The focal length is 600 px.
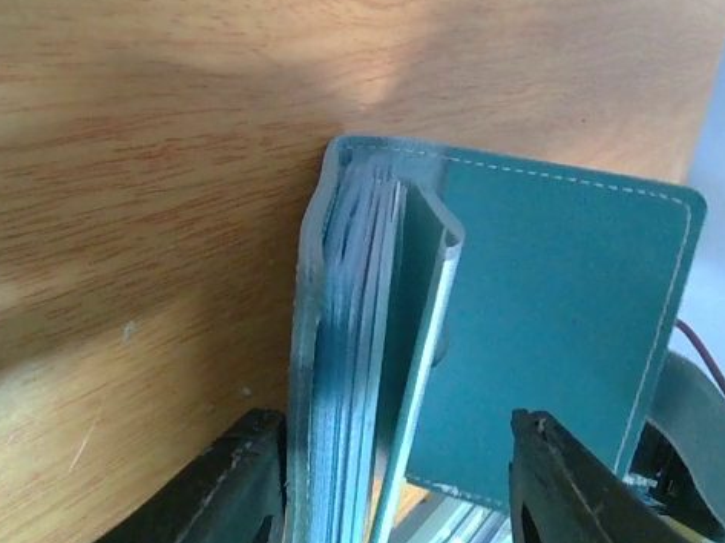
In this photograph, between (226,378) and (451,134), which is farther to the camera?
(451,134)

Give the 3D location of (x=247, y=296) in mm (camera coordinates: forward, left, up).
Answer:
(135, 25, -5)

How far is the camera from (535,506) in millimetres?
83

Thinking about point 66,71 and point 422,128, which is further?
point 422,128

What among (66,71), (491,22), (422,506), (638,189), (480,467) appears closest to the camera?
(66,71)

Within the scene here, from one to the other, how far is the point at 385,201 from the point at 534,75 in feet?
0.448

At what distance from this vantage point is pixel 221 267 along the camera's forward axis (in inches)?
4.95

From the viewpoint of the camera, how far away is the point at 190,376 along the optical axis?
130mm

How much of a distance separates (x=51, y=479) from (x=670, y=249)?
12.9cm

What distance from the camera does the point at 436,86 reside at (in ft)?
0.545

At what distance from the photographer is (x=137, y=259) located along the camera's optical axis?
4.28 inches

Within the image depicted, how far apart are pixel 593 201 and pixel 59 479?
0.118 metres

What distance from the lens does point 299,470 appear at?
3.93 inches

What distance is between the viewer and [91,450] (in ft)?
0.380

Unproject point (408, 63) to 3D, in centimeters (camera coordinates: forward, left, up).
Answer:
(15.2, -1.2, 5.4)

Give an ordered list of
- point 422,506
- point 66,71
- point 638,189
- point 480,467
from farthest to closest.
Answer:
point 422,506
point 480,467
point 638,189
point 66,71

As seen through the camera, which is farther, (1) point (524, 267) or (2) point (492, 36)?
(2) point (492, 36)

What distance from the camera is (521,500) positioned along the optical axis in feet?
0.300

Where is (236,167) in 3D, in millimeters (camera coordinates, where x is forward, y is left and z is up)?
(120, 25, 21)

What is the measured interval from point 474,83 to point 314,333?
0.119m

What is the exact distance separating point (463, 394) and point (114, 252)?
0.086 meters

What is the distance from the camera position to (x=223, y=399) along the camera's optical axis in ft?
0.462

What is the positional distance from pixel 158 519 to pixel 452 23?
0.473ft
